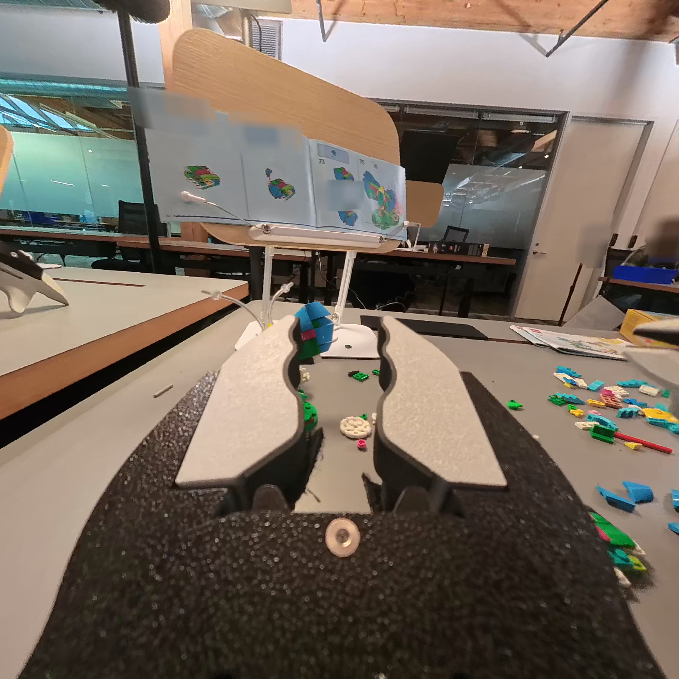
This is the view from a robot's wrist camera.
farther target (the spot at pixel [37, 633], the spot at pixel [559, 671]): the spot at pixel [37, 633]
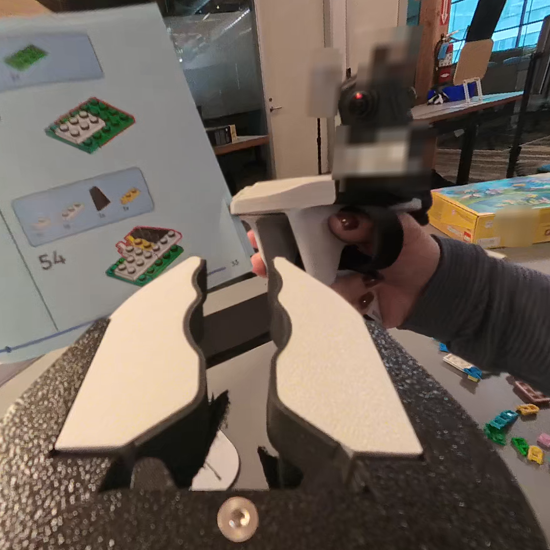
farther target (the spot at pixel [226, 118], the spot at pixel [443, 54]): the spot at pixel [226, 118]
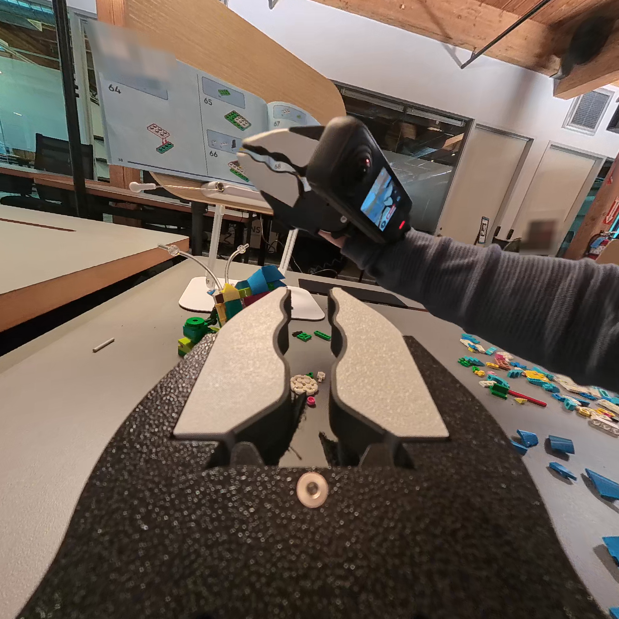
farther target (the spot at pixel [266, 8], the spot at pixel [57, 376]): the spot at pixel [266, 8]
